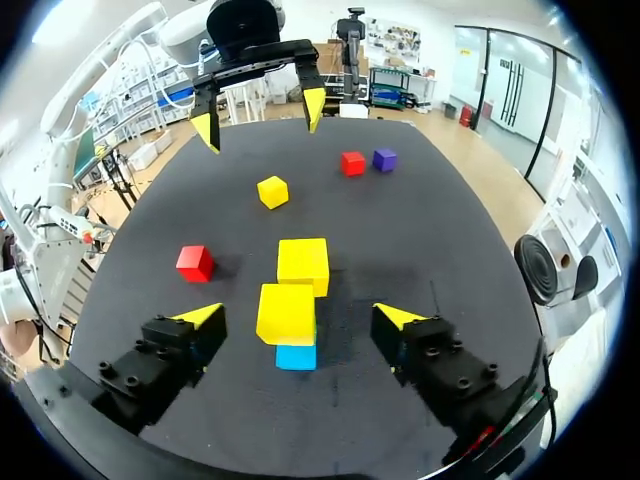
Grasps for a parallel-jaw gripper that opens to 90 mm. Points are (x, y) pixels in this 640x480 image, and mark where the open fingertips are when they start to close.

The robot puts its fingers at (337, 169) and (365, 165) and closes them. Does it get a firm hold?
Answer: Yes

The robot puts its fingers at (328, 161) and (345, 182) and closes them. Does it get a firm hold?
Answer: No

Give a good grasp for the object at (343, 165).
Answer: [[331, 164], [372, 171]]

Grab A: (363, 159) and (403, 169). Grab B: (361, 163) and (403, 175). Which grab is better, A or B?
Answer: A

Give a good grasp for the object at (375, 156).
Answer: [[370, 165], [397, 162]]

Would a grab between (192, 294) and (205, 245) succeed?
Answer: Yes

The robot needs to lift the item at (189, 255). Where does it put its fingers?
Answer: [[173, 268], [228, 263]]

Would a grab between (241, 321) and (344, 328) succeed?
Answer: Yes

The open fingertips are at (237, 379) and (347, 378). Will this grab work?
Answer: No

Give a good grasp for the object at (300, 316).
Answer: [[252, 323], [330, 325]]

